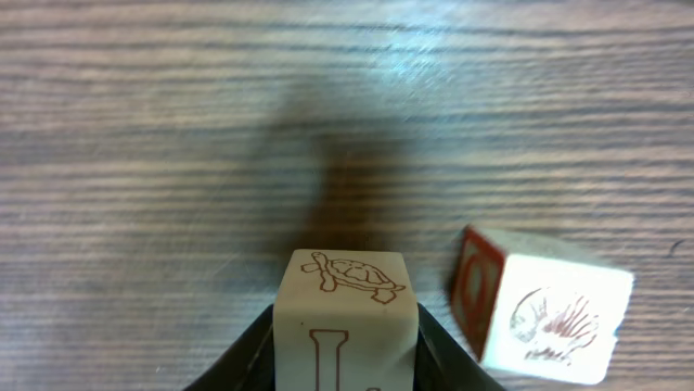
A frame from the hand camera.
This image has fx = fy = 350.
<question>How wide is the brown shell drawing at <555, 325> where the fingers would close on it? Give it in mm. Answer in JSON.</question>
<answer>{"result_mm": 21}</answer>
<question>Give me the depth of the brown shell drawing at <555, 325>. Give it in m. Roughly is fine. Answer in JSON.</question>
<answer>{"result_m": 0.08}</answer>
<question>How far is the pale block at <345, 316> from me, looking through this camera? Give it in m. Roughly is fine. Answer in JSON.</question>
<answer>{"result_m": 0.08}</answer>
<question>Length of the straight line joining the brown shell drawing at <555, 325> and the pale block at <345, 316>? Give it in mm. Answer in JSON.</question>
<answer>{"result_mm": 51}</answer>
